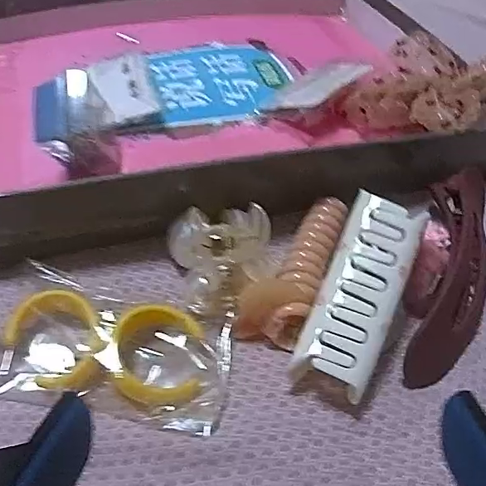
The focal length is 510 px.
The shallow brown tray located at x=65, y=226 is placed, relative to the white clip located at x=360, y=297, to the left in this shot.
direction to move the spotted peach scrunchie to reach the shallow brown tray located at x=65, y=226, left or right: left
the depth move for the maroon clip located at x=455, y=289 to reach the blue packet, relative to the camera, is farther
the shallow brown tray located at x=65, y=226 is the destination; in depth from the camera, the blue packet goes closer
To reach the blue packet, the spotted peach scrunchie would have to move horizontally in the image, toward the left.
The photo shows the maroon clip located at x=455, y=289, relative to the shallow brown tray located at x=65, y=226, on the right.
